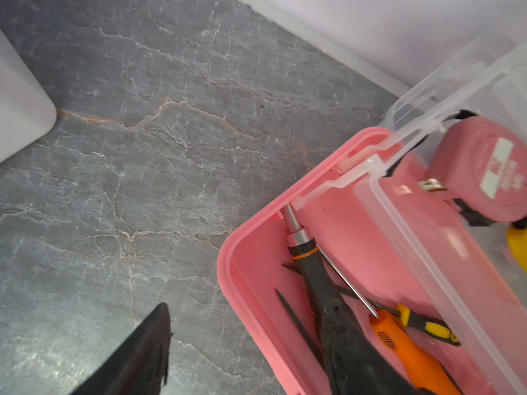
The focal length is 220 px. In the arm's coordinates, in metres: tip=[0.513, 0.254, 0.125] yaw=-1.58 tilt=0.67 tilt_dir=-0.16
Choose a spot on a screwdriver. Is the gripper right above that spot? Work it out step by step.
Screwdriver: at (313, 270)
Spot straight below the gripper: (236, 297)
Error right in the picture ≈ 0.068 m
Error up in the picture ≈ 0.010 m
Picture right, in the arm's axes = (cos(yaw), sin(yaw)) = (cos(-1.58), sin(-1.58)) = (-0.009, -1.000)
Picture up, in the arm's axes = (-sin(yaw), cos(yaw)) = (1.000, -0.009)
Move = error right * picture right + error up * picture up = 0.068 * (-0.009, -1.000) + 0.010 * (1.000, -0.009) = (0.009, -0.068) m
Goal = tip + move = (0.513, 0.254) + (0.009, -0.068) = (0.522, 0.186) m
Length of the move = sqrt(0.009^2 + (-0.068)^2) = 0.069 m
Lined up (within 0.02 m)? 0.069 >= 0.02, so no
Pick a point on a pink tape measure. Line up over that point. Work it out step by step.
Pink tape measure: at (487, 171)
Spot straight below the gripper: (236, 297)
Error right in the picture ≈ 0.151 m
Error up in the picture ≈ 0.072 m
Picture right, in the arm's axes = (cos(yaw), sin(yaw)) = (cos(-1.58), sin(-1.58)) = (-0.009, -1.000)
Picture up, in the arm's axes = (-sin(yaw), cos(yaw)) = (1.000, -0.009)
Move = error right * picture right + error up * picture up = 0.151 * (-0.009, -1.000) + 0.072 * (1.000, -0.009) = (0.071, -0.152) m
Goal = tip + move = (0.513, 0.254) + (0.071, -0.152) = (0.584, 0.102) m
Length of the move = sqrt(0.071^2 + (-0.152)^2) = 0.168 m
Lined up before moving (within 0.02 m)? 0.168 >= 0.02, so no
